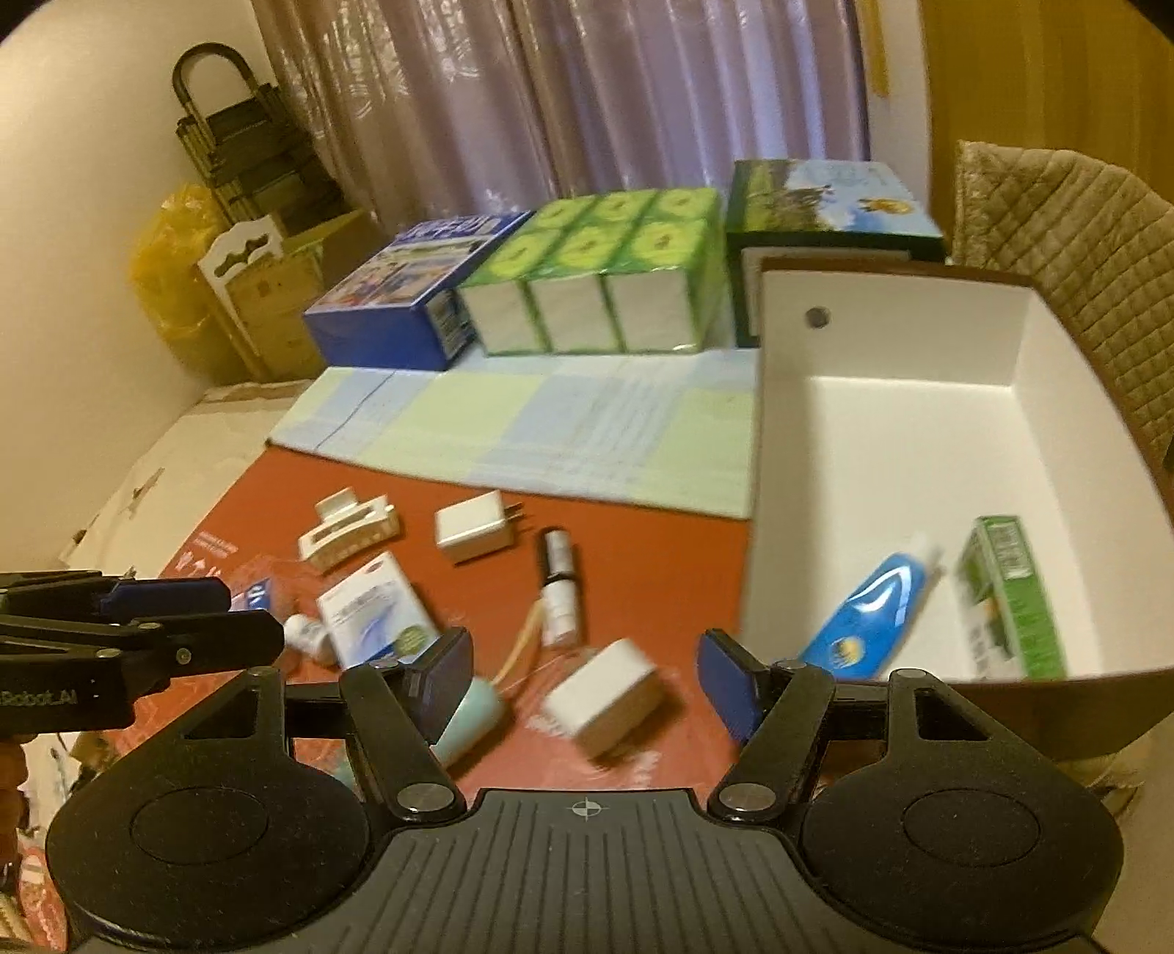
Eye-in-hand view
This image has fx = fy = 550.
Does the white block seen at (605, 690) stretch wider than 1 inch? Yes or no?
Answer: yes
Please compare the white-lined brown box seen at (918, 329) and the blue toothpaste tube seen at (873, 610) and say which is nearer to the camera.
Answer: blue toothpaste tube
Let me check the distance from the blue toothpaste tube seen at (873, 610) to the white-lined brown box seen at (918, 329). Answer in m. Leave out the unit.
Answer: 0.256
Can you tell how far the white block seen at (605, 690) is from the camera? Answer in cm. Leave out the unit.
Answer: 26.0
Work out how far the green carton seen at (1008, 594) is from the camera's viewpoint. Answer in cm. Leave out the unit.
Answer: 22.0
